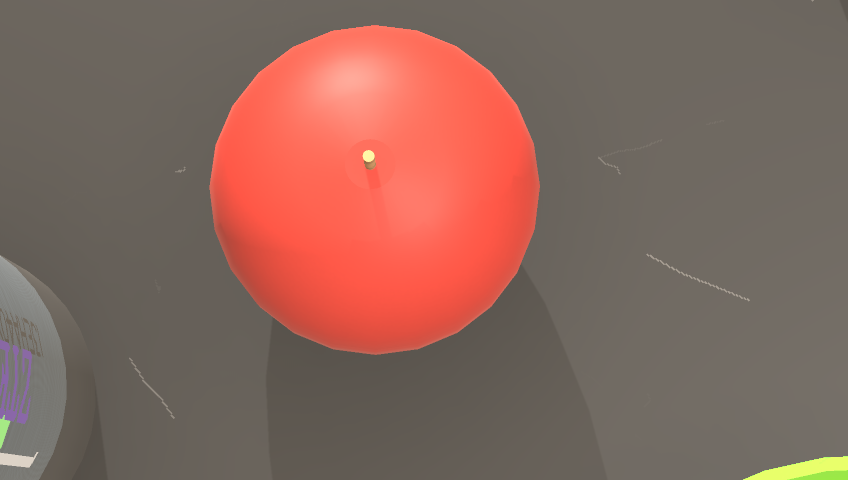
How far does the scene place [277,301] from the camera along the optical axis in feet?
1.496

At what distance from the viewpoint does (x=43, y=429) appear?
1.455 ft

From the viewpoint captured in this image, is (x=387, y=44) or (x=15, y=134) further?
(x=15, y=134)

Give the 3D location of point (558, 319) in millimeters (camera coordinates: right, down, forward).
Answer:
(33, 20, 505)

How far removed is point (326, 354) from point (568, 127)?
83 mm

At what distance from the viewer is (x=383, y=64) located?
1.472 ft

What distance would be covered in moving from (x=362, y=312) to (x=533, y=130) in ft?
0.286

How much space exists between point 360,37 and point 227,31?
0.225ft

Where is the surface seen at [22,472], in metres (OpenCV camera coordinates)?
(-0.087, 0.050, 0.440)

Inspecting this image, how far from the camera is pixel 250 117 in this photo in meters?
0.453

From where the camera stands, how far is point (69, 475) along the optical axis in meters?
0.495

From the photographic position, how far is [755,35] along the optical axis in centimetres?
51.5

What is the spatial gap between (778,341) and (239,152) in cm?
14.6

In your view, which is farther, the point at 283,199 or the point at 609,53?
the point at 609,53

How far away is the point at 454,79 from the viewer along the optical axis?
452mm

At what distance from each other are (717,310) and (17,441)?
18.0 cm

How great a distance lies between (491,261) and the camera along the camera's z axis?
453 millimetres

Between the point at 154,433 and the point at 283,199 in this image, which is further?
the point at 154,433

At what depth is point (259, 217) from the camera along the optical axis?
1.467 feet

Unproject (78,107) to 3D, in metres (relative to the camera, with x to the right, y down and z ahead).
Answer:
(-0.087, -0.033, 0.513)
